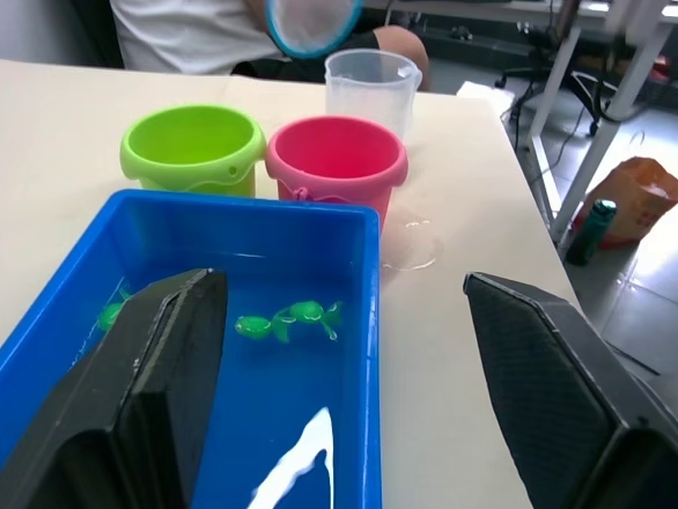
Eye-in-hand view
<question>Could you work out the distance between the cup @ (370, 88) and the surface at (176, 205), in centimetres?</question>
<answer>about 24.6cm</answer>
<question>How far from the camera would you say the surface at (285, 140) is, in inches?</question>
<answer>about 15.7in</answer>
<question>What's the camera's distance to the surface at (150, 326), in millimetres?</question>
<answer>about 65mm</answer>
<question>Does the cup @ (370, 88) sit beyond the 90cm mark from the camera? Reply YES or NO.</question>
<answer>NO</answer>
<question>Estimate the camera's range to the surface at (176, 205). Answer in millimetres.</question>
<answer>about 334mm</answer>
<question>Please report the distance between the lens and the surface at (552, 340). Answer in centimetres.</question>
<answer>about 6.7cm</answer>
